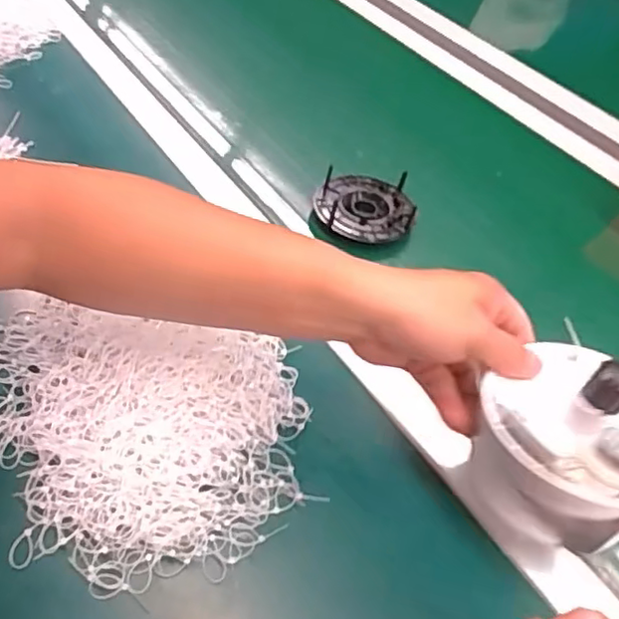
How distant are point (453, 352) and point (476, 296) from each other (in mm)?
39

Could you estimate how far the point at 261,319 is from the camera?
410 mm

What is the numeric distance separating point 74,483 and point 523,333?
315mm

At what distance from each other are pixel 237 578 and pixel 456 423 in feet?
0.574

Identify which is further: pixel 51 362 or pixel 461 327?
pixel 51 362

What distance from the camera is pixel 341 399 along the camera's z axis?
1.655 feet

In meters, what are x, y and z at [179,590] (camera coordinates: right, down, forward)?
(-0.083, 0.180, 0.376)

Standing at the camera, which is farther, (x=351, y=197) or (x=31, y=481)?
(x=351, y=197)

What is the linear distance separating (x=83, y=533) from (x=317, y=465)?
175 mm

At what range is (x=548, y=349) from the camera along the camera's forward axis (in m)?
0.452

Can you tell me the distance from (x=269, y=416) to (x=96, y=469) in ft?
0.442

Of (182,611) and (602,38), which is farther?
(602,38)

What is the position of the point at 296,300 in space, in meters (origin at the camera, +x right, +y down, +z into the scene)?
(-0.011, -0.005, 0.394)

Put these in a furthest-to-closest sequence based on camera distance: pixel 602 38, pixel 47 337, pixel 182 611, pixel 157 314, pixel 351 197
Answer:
pixel 602 38, pixel 351 197, pixel 47 337, pixel 157 314, pixel 182 611

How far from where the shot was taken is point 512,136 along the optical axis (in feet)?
2.960

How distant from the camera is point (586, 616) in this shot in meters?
0.345

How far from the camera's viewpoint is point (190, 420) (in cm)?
43.0

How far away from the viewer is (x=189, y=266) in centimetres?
38.6

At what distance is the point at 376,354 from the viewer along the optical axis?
42.5 centimetres

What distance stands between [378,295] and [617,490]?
16.6cm

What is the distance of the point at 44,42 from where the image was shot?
2.577 feet

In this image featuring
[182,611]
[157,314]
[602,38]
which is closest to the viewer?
[182,611]

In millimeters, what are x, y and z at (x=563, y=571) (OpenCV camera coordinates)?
(178, 191, 481)
